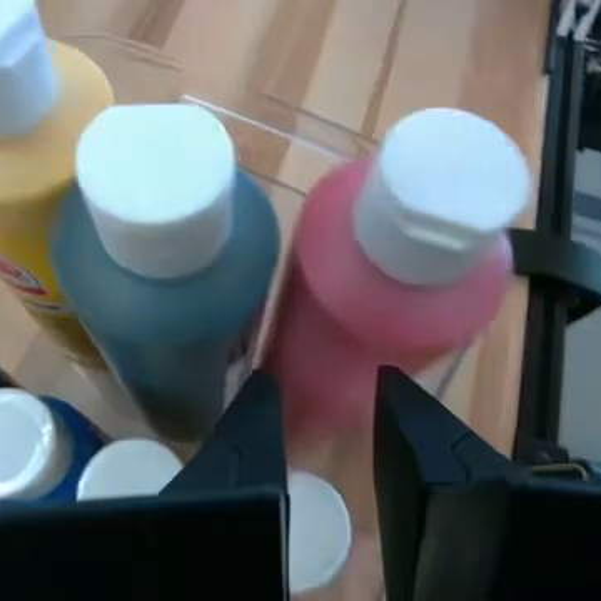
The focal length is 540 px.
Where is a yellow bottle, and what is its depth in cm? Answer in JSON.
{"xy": [7, 92], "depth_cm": 10.7}
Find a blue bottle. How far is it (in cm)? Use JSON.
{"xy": [167, 231], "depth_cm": 9.2}
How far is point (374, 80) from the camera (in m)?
0.330
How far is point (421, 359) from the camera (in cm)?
12.9
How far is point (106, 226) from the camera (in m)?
0.095
